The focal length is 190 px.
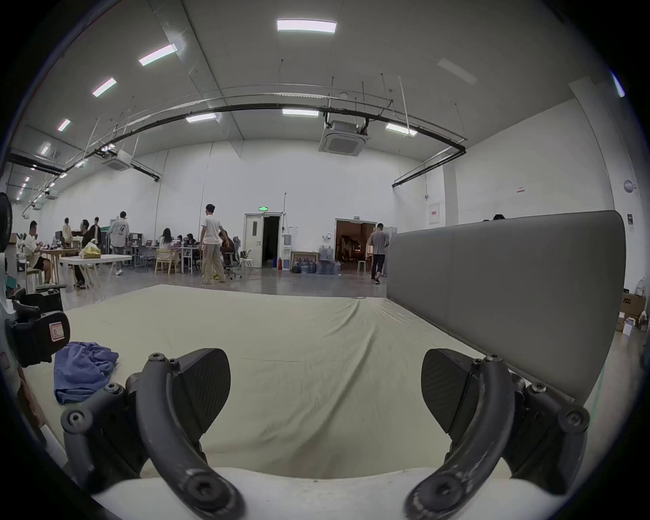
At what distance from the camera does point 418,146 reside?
20.764 feet

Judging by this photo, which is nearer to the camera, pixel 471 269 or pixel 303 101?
pixel 471 269

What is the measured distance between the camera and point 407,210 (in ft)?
24.75

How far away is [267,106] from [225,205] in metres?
4.64

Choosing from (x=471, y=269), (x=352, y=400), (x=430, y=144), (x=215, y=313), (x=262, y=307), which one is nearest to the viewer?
(x=352, y=400)

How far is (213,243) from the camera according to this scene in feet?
12.18

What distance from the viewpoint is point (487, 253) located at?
55.0cm

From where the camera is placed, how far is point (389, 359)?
0.58m

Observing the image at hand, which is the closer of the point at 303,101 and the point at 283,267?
the point at 303,101

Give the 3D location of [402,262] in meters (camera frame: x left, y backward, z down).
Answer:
(-0.517, -1.223, 0.015)

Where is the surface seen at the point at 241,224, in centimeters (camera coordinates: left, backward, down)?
(316.1, -675.0, -133.5)

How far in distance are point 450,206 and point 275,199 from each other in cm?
686.9

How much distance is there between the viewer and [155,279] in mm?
3455

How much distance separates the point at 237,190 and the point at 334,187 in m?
3.79

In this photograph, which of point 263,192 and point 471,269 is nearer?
point 471,269

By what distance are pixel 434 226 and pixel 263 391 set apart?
8376 mm

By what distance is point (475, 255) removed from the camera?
61.6 cm

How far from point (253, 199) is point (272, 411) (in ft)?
24.35

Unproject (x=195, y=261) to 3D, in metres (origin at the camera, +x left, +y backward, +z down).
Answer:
(4.037, -5.155, 0.036)

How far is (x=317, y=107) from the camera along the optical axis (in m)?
3.06

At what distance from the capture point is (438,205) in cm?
681.3

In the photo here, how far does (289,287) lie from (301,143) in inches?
231.71

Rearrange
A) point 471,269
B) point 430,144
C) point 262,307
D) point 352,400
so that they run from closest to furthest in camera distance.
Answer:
point 352,400 < point 471,269 < point 262,307 < point 430,144
